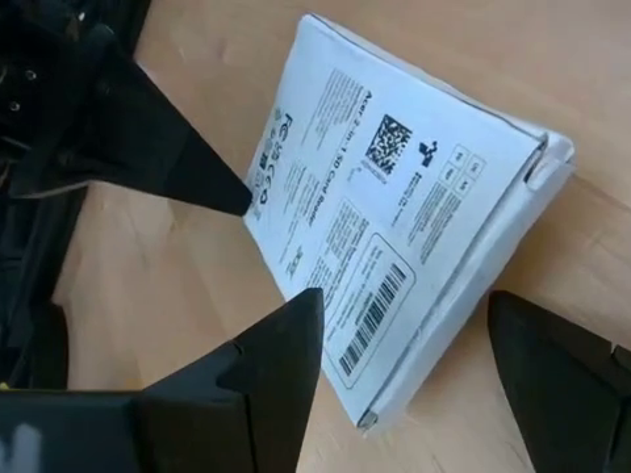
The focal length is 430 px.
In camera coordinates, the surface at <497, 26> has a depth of 11.3 cm.
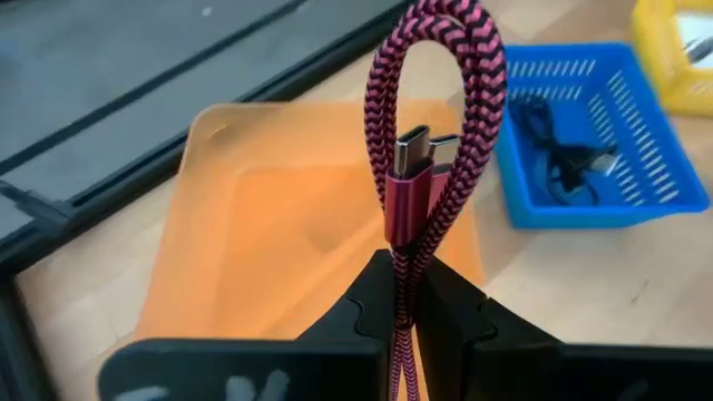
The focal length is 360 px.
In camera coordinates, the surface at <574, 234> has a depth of 27.3 cm.
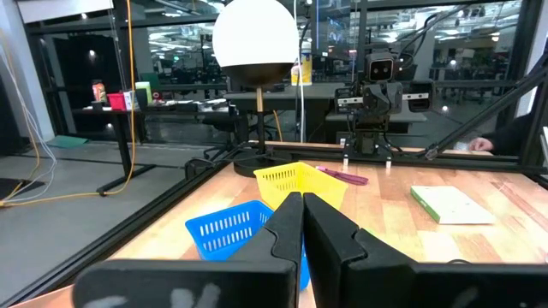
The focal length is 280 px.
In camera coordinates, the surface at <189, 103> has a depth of 231.6 cm.
